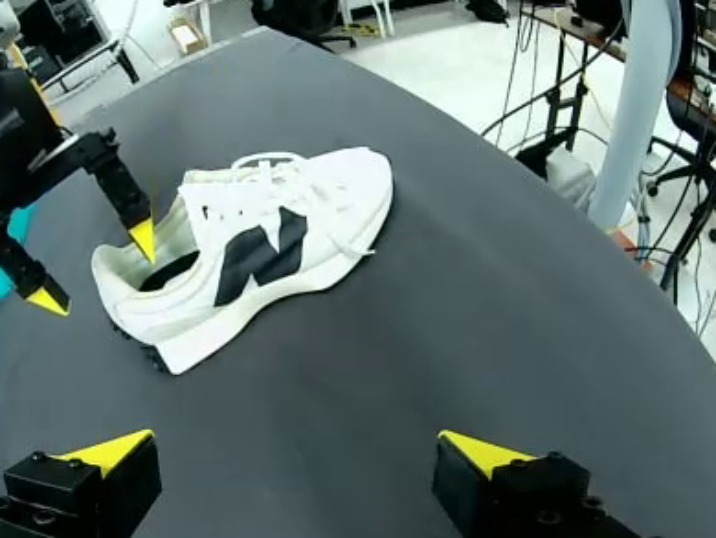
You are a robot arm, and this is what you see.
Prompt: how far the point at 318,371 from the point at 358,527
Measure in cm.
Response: 12.4 cm

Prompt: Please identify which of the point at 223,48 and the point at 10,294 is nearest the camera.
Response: The point at 10,294

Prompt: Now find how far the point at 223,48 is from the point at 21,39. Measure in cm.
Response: 215.2 cm

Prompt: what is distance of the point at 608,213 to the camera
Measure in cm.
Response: 76.4 cm

